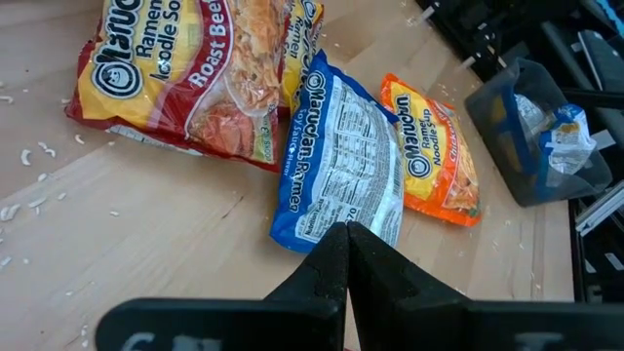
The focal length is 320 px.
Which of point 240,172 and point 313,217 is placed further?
point 240,172

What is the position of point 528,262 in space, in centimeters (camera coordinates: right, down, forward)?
(26.2, 10.3, 38.3)

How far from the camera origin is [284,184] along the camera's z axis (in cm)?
19.7

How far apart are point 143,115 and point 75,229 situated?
0.065 metres

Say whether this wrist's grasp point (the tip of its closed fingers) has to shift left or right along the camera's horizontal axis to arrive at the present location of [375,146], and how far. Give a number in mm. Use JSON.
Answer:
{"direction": "right", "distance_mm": 33}

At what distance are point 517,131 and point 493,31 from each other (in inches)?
8.70

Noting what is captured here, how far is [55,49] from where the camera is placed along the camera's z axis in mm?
181

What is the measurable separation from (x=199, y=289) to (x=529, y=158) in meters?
0.417

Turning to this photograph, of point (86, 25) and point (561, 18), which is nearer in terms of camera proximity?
point (86, 25)

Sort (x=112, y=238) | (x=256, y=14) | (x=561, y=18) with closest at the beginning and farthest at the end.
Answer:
1. (x=112, y=238)
2. (x=256, y=14)
3. (x=561, y=18)

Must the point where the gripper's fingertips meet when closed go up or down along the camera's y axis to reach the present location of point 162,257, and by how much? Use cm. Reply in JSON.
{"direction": "down", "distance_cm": 2.3}

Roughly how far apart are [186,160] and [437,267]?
23.2 centimetres

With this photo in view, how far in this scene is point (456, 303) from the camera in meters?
0.038

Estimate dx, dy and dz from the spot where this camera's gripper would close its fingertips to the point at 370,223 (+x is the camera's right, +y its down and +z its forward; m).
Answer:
(0.026, 0.010, 0.093)

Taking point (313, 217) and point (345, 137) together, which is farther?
point (345, 137)

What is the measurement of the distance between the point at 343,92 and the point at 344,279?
0.178 m

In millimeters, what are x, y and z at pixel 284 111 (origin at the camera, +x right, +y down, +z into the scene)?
(-22, -48, 228)

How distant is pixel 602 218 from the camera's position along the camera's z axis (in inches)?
20.13

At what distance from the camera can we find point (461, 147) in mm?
315

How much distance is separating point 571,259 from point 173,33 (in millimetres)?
582

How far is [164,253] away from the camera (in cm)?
17.0

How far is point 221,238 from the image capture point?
191 millimetres

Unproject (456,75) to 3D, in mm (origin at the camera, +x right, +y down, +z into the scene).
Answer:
(222, -161, 491)

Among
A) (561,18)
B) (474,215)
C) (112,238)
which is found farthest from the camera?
(561,18)

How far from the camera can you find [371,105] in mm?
245

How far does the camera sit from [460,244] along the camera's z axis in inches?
12.63

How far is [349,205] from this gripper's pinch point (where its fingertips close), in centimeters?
9.1
